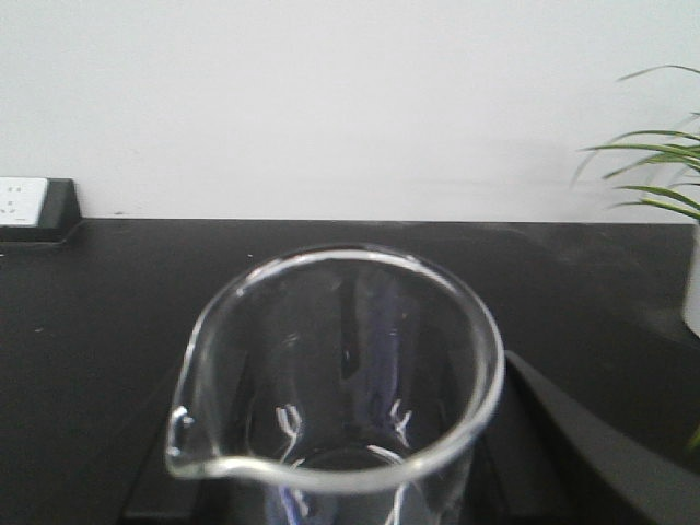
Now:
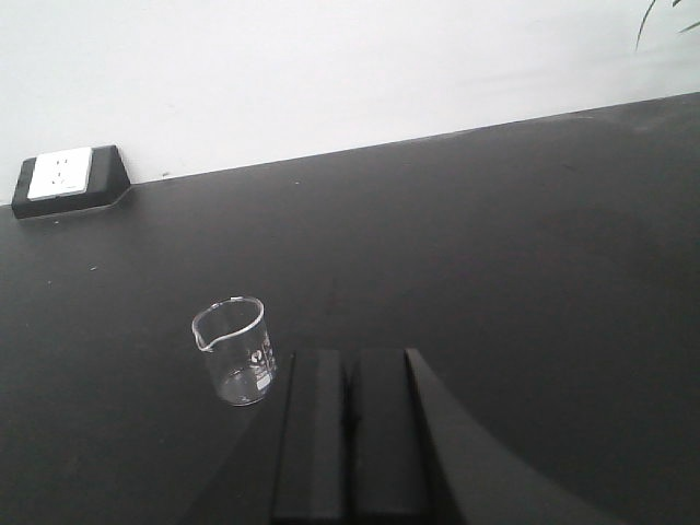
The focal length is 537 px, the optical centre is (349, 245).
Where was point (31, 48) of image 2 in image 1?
[2, 75]
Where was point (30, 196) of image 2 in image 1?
out of view
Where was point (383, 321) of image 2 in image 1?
hidden
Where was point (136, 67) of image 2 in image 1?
[108, 112]
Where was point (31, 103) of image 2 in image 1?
out of view
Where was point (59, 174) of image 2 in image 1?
[10, 203]
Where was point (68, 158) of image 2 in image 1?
[21, 186]
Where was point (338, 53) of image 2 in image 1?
[309, 135]
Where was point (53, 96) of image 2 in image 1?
[16, 123]
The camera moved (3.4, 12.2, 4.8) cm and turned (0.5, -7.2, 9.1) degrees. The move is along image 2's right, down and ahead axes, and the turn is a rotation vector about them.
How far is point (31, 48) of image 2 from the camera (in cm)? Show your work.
Match in image 1: (2, 75)
Lens distortion: small
Without the rotation = (2, 75) rotated by (-0.5, 7.2, -9.1) degrees = (71, 140)
Shift in y = 140 - 48 = 92 px
Pixels from centre = 140 - 245 = -105 px
Depth = (focal length · move down - pixels from centre · move ahead) / shift = (537 · 12.2 - (-105) · 4.8) / 92 = (6551.4 - (-504)) / 92 = 7055.4 / 92 = 76.7 cm
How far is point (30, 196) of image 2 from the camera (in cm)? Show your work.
Match in image 1: out of view, so can't triangulate
Estimated depth ≈ 80.8 cm
